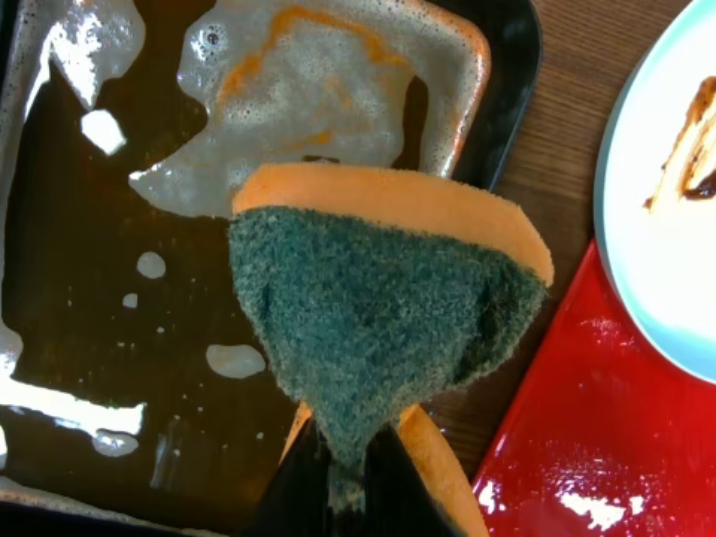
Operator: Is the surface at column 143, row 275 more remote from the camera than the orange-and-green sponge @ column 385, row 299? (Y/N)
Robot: Y.
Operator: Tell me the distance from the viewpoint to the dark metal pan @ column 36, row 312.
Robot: Roughly 7.7 inches.
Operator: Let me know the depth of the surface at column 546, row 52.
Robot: Roughly 8.4 inches.
